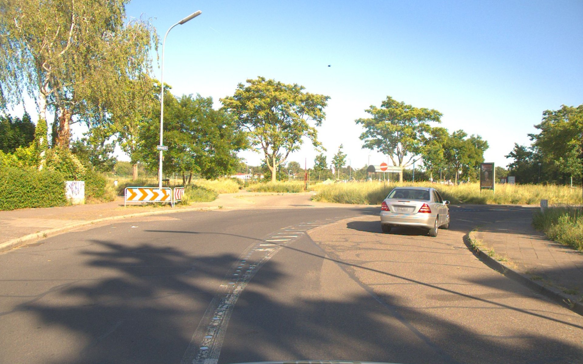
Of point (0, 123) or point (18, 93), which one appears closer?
point (18, 93)

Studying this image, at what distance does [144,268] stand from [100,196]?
61.3 feet

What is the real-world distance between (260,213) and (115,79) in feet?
31.1

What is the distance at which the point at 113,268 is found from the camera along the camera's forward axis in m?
8.39

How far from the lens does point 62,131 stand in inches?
1152

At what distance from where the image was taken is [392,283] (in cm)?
750

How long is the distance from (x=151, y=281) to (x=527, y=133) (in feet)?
236

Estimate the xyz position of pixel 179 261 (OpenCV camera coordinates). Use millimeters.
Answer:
(-2163, 1457, 9085)

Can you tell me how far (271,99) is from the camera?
5060 cm

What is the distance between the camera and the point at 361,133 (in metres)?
65.6

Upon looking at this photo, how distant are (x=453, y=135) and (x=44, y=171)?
58870mm

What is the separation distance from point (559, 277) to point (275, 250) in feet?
18.0

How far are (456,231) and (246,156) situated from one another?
1965 cm

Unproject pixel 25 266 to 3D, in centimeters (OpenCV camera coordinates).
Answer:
(-484, 149, 874)

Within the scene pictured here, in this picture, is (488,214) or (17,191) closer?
(17,191)

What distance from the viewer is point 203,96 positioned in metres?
33.2

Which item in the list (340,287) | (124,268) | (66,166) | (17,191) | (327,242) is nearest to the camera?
(340,287)

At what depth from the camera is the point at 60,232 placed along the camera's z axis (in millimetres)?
14215

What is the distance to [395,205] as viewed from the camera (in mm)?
14232

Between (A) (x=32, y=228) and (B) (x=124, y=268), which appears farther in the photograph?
(A) (x=32, y=228)

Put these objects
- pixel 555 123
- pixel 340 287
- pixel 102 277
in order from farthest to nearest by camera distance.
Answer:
pixel 555 123 → pixel 102 277 → pixel 340 287

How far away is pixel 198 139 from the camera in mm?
31028

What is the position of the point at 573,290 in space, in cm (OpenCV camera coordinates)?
(401, 153, 710)
